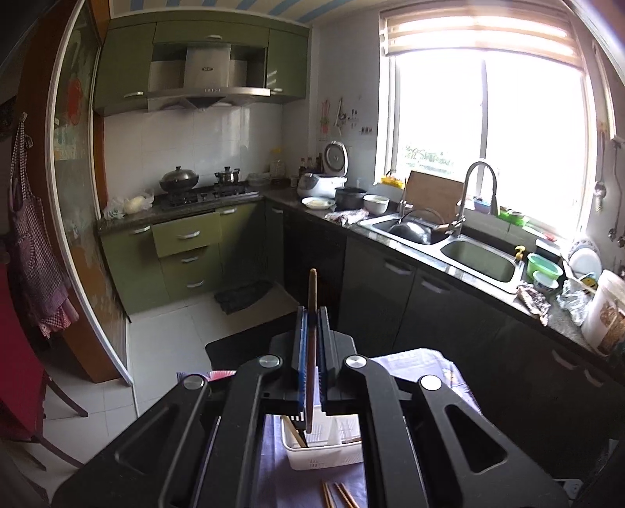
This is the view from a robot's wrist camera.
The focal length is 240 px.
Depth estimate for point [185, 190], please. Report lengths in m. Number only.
1.594
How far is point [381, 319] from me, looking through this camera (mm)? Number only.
1093
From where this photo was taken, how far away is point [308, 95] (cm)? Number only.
175.7
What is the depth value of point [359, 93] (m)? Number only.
1.454
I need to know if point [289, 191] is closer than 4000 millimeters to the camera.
Yes
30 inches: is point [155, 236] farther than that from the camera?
Yes
